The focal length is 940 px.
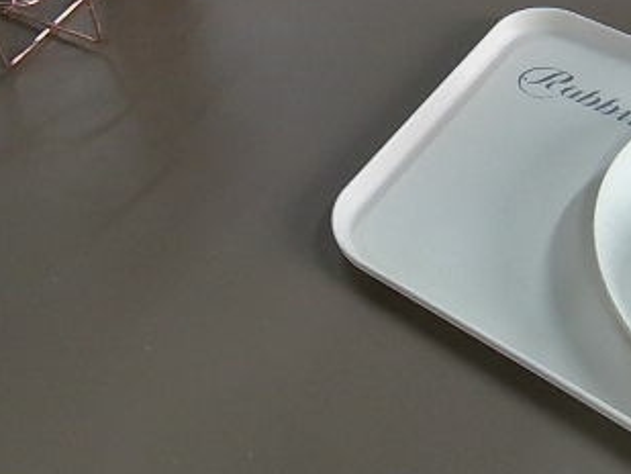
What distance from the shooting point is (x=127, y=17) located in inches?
24.29

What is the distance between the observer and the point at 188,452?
440 mm

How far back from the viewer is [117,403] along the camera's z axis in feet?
1.499

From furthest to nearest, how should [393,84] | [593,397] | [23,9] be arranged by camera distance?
[23,9] > [393,84] > [593,397]

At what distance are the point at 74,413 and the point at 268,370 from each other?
0.095 m

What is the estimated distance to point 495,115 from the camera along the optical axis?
54.0cm

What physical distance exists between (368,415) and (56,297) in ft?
0.575

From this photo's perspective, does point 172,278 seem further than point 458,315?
Yes

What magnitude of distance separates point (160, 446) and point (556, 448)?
0.586 feet

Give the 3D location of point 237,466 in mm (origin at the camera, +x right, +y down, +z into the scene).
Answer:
(-35, 103, 435)

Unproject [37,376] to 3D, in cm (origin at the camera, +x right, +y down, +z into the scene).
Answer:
(-13.7, 6.9, 46.8)

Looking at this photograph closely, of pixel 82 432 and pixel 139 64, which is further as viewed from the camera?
pixel 139 64

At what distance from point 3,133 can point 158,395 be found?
20.8cm

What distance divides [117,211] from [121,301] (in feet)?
0.194

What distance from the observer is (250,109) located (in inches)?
22.06

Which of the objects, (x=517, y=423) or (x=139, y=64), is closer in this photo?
(x=517, y=423)

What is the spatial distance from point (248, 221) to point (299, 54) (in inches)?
5.12

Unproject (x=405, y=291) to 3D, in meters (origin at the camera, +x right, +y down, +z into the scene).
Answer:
(0.044, 0.027, 0.473)

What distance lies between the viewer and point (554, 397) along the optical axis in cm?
44.2

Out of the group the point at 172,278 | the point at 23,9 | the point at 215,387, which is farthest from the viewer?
the point at 23,9

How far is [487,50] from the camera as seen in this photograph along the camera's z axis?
56.2 cm

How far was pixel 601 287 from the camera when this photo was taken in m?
0.471

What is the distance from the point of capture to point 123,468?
17.24 inches
